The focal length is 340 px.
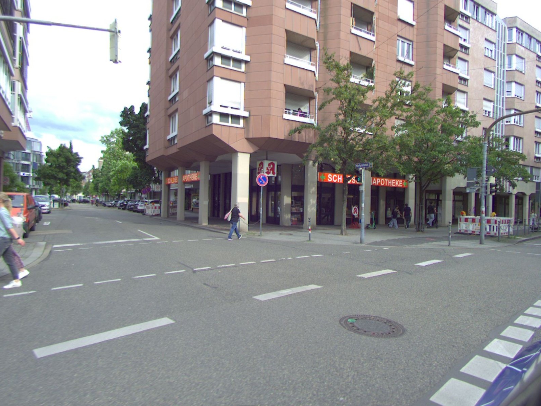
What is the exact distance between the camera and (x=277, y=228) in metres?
19.9

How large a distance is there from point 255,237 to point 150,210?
22.1m

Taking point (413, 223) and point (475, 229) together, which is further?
point (413, 223)

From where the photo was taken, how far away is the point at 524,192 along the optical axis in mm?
37738

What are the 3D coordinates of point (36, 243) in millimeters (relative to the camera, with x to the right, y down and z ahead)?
(-7733, 1272, 10602)

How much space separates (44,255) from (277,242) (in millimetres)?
8116

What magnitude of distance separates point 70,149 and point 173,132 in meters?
33.4

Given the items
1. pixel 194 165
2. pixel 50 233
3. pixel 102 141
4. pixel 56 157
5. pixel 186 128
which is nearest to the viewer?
pixel 50 233

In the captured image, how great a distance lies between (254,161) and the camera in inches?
1004

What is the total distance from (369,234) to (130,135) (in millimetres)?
27716

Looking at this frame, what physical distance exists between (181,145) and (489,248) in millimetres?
17272

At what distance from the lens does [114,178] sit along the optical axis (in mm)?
53098

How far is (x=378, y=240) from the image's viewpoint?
15709 millimetres

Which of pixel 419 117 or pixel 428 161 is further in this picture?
pixel 419 117

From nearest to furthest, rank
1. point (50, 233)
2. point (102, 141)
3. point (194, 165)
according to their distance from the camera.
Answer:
point (50, 233) < point (194, 165) < point (102, 141)

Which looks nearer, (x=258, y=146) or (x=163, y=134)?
(x=258, y=146)

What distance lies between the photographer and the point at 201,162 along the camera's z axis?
22847mm

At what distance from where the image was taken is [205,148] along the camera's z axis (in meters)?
20.6

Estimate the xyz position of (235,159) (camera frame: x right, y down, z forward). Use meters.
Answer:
(-1.98, -2.32, 18.49)

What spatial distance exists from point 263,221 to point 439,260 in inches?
632

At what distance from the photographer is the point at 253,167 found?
26.8 m

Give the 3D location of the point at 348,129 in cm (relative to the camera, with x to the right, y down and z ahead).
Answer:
(386, -357, 1708)

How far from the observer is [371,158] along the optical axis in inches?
675
